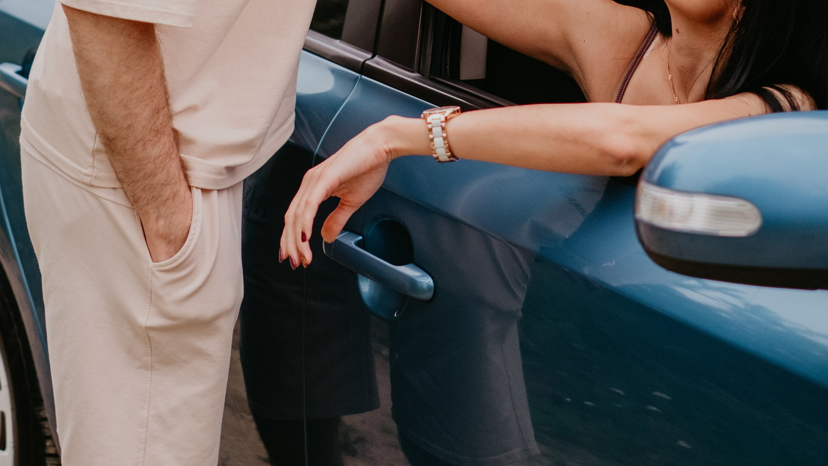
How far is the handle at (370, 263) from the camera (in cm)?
239.4
